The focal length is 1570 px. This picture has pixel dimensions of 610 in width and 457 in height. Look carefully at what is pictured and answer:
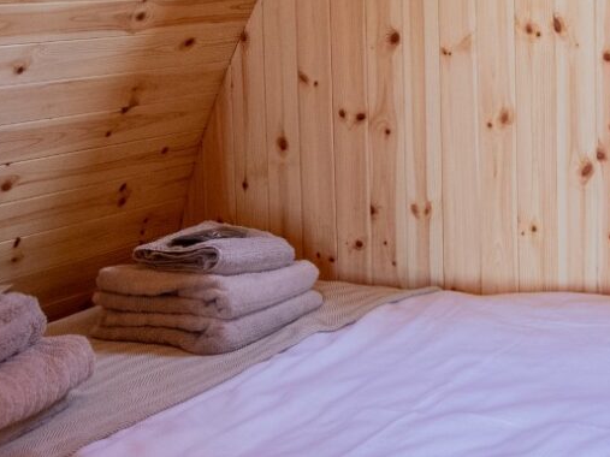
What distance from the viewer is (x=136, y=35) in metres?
3.38

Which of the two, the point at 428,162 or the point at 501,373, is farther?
the point at 428,162

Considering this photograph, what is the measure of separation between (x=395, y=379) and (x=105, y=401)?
509 millimetres

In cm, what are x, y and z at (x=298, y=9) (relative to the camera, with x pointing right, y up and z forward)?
(-1, 52, 375)

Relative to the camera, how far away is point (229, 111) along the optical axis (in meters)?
3.88

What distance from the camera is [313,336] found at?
10.2 ft

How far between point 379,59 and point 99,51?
0.71 m

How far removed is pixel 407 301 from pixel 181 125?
30.9 inches

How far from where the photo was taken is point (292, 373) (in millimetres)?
2870

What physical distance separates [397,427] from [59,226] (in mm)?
1304

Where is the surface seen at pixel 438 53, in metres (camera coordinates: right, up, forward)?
(0.31, 0.40, 3.60)

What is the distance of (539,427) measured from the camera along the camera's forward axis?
2.48m

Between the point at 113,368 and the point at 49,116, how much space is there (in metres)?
0.63

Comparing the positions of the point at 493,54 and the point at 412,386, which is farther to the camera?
the point at 493,54

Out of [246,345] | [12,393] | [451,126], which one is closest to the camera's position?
[12,393]

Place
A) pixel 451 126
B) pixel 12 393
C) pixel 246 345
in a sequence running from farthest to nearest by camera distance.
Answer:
pixel 451 126 > pixel 246 345 > pixel 12 393

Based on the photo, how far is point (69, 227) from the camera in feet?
11.9

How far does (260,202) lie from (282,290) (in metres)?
0.71

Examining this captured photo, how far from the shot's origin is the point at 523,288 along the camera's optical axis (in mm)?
3611

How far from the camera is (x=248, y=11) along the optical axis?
3.77 meters

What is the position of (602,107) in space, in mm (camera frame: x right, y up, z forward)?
(663, 270, 3452)

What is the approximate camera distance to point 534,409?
101 inches

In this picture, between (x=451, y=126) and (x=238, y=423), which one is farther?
(x=451, y=126)
